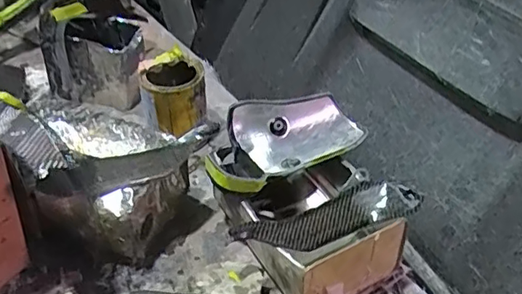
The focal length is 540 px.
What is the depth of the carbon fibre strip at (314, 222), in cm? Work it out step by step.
Endpoints: (233, 240), (401, 183)
Real span ~ 21.5 cm
Span in the image = sqrt((401 - 233)**2 + (240 - 183)**2) = 177 px
Depth = focal length * real span / span in the image = 540 * 21.5 / 177 = 65.6 cm
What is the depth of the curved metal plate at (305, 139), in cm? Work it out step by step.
Endpoints: (231, 143), (365, 130)
Real span ~ 18.7 cm
Span in the image = sqrt((365 - 231)**2 + (143 - 130)**2) = 135 px
Depth = focal length * real span / span in the image = 540 * 18.7 / 135 = 74.8 cm
